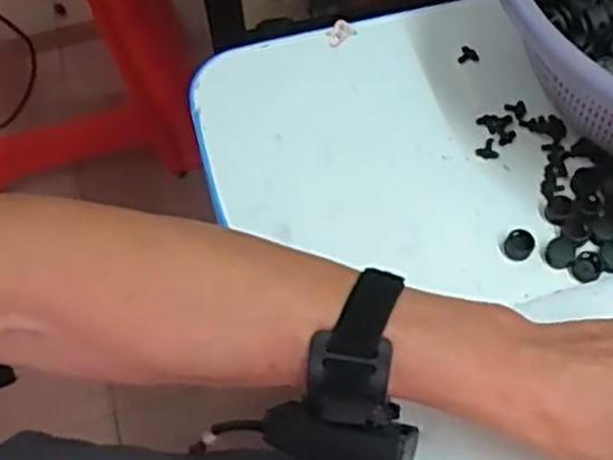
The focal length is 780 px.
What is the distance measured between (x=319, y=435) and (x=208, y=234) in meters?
0.108

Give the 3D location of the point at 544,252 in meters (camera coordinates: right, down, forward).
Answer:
(0.142, 0.013, 0.454)

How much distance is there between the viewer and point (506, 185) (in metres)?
0.483

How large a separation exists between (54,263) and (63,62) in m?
1.129

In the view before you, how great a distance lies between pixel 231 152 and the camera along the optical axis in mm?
516

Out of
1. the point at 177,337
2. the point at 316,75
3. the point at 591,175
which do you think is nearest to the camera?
the point at 177,337

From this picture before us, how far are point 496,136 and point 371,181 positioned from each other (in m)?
0.087

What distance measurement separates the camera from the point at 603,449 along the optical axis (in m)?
0.328

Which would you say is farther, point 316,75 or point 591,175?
point 316,75

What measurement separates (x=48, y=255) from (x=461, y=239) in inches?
9.38

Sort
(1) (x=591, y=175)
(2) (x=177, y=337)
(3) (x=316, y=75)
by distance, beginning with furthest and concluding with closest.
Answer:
(3) (x=316, y=75) → (1) (x=591, y=175) → (2) (x=177, y=337)

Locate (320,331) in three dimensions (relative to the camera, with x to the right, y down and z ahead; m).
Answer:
(0.008, 0.044, 0.344)

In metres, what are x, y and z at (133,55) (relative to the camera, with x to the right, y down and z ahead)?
(-0.237, -0.246, 1.126)

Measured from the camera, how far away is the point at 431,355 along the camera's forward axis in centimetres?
33.8

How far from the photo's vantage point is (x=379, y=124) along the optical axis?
505 millimetres

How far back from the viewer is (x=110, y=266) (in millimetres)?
338

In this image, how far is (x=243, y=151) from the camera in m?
0.515

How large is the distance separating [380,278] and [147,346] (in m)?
0.107

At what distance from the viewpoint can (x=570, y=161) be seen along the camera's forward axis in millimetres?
485

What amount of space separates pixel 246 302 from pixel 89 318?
64 millimetres

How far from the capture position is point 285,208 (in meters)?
0.496

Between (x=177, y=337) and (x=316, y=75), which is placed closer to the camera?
(x=177, y=337)
